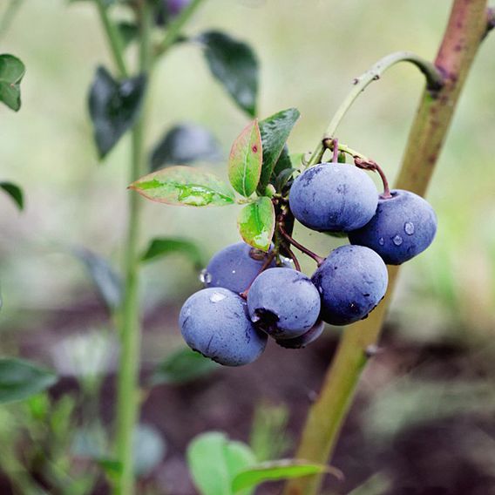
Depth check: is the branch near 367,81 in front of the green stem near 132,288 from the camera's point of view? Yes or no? yes
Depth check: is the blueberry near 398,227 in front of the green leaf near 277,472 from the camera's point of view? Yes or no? yes
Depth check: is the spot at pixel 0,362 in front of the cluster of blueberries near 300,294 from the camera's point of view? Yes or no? no
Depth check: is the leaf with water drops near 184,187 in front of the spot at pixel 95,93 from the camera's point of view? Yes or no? yes
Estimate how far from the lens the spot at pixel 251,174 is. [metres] 0.186 m
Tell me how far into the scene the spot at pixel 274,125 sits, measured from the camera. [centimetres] 19.1 cm
